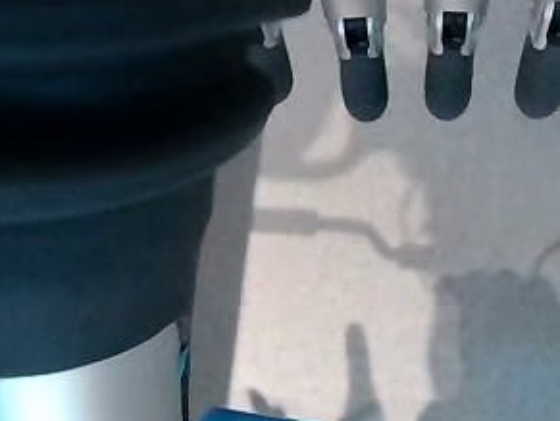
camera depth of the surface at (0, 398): 15.9 cm
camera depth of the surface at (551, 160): 52.8 cm
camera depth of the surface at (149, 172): 7.5 cm
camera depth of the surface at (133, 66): 7.1 cm
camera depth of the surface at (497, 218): 53.7 cm
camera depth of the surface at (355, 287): 57.3 cm
